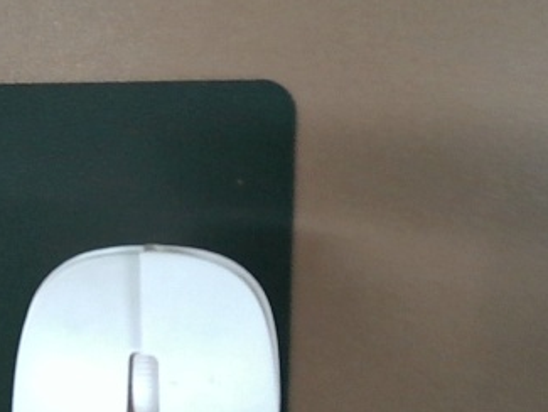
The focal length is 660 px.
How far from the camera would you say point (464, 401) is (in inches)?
9.22

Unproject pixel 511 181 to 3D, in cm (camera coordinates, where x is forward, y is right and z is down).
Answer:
(22.5, 7.6, -0.7)

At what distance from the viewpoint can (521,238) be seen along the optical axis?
0.23 metres

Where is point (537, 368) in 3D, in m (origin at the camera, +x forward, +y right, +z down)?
(0.234, 0.090, 0.057)

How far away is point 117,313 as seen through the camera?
12.7cm

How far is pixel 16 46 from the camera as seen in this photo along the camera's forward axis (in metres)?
0.21

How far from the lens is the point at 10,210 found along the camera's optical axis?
21.6 centimetres

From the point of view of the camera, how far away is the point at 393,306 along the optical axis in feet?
0.75

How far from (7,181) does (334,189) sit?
0.11 m

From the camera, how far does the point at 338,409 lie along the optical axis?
23.2 cm

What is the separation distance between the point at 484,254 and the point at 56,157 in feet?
0.48

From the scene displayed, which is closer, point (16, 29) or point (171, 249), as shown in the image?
point (171, 249)

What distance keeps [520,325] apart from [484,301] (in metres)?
0.01

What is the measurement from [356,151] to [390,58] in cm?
3.0

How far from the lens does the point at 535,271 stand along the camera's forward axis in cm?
22.9

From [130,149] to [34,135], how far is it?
0.03 metres

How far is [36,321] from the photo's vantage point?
12.8 centimetres

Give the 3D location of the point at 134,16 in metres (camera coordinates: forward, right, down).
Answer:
(0.211, -0.045, -0.061)

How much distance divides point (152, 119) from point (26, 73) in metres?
0.04

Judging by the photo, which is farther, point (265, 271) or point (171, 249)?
point (265, 271)
